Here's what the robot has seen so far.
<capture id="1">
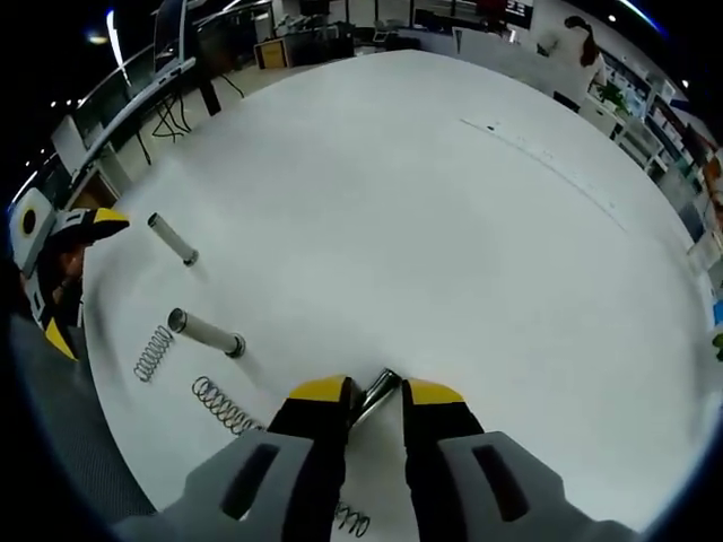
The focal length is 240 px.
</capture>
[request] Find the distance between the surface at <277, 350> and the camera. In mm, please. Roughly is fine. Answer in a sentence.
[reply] The scene depth at the surface at <277, 350> is 134mm.
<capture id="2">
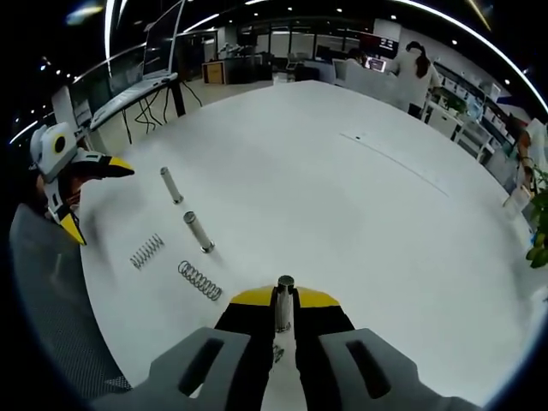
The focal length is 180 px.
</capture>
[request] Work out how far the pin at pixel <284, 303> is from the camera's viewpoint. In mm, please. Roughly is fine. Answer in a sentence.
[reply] The picture puts the pin at pixel <284, 303> at a depth of 118mm.
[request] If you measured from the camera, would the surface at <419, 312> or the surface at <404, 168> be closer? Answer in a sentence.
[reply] Of the two, the surface at <419, 312> and the surface at <404, 168>, the one nearest the camera is the surface at <419, 312>.
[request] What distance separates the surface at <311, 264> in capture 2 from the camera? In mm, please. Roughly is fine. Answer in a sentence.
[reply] The scene depth at the surface at <311, 264> in capture 2 is 185mm.
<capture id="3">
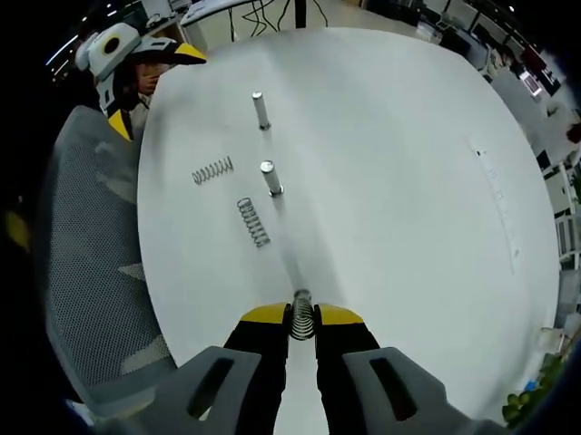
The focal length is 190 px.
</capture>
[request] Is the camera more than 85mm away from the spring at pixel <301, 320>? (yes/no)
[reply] yes
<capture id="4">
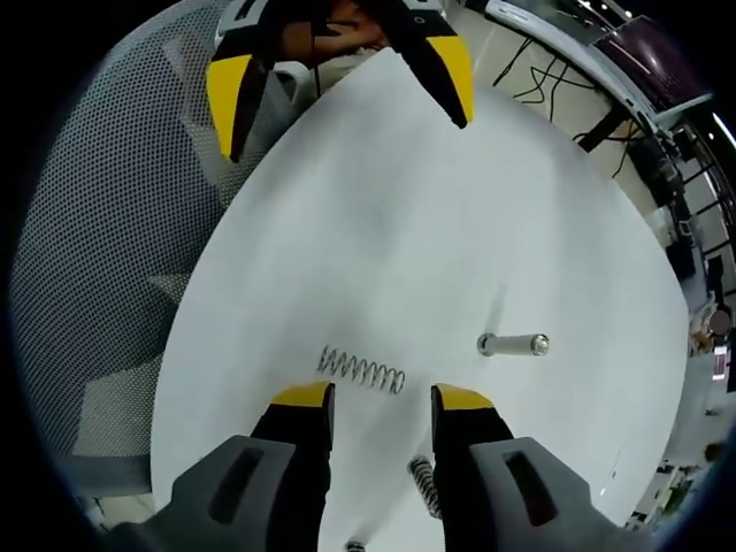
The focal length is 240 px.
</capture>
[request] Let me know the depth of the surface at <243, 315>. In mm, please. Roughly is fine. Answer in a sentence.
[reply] The surface at <243, 315> is at a depth of 144mm.
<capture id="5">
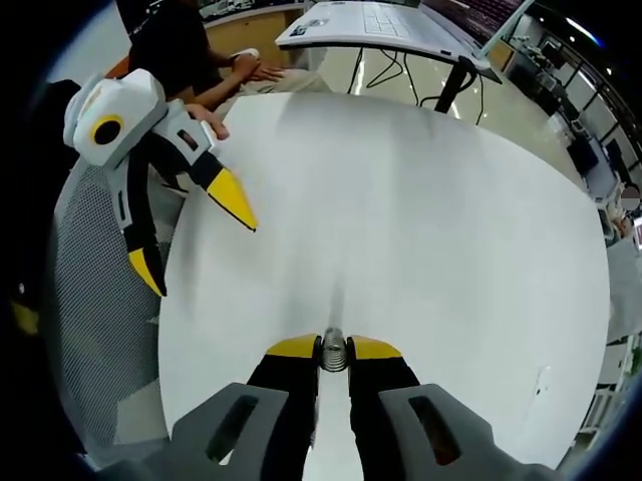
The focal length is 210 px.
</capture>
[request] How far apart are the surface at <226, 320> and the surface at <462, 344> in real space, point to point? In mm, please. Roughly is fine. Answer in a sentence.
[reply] Taking depth into account, the surface at <226, 320> and the surface at <462, 344> are 269mm apart.
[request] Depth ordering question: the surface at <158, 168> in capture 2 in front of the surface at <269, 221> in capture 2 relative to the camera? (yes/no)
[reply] no
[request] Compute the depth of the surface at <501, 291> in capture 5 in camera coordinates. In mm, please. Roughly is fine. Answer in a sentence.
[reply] The camera's distance to the surface at <501, 291> in capture 5 comes out to 208mm.
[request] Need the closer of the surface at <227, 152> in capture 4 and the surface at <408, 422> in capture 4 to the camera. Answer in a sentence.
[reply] Between the surface at <227, 152> in capture 4 and the surface at <408, 422> in capture 4, the one more in the foreground is the surface at <227, 152> in capture 4.
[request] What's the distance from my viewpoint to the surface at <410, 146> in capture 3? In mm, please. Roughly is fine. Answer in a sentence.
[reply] Looking through the camera, the surface at <410, 146> in capture 3 is about 226mm away.
